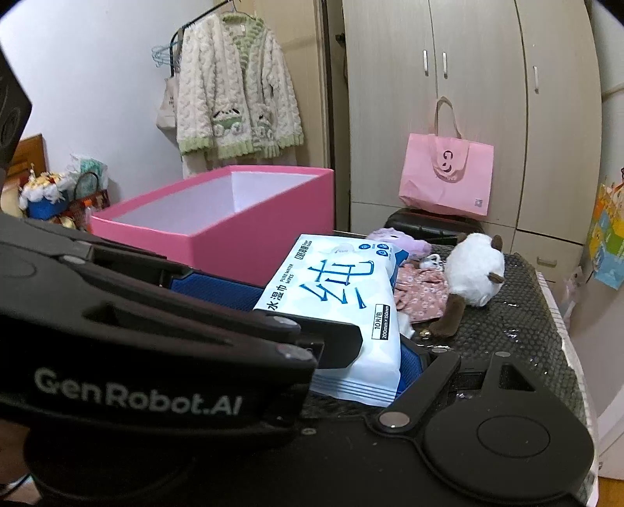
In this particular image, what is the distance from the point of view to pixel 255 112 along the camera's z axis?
41.00 inches

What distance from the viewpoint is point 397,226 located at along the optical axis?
36.56 inches

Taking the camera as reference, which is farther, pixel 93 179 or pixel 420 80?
pixel 93 179

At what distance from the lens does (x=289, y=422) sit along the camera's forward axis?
0.053 meters

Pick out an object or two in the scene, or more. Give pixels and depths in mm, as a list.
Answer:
- pink floral cloth [423,291]: 274 mm

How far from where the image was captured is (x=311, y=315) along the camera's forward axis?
0.131m

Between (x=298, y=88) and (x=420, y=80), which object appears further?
(x=298, y=88)

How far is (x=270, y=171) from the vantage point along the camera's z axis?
1.509 feet

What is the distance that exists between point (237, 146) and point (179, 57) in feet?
2.606

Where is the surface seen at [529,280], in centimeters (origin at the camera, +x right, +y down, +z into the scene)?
(30.5, 1.2, 31.3)

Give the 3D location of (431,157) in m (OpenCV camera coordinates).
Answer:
(0.425, -0.389, 0.873)

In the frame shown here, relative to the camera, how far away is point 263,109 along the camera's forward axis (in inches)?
42.10

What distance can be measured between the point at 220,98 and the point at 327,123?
0.510m

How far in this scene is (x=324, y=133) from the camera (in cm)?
121.5

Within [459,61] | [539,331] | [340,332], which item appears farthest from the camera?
[459,61]

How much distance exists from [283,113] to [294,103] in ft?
0.245

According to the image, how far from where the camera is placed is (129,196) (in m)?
1.306

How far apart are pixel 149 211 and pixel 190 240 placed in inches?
8.69
